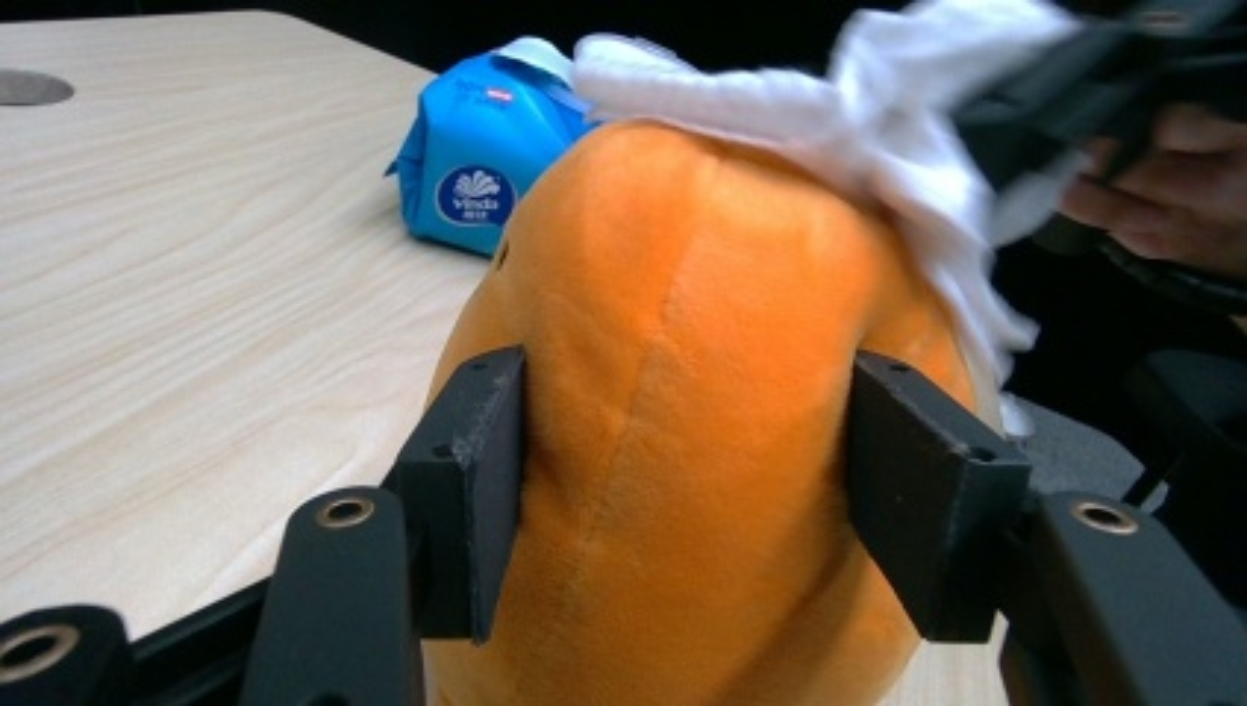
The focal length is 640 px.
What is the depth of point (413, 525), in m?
0.065
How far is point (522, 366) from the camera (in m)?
0.087
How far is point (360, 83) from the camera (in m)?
0.444
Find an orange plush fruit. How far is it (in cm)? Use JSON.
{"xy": [695, 283], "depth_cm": 8.3}
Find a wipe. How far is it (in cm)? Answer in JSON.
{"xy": [854, 122], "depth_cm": 9.0}
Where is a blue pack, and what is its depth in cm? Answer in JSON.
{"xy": [501, 122], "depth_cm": 27.6}
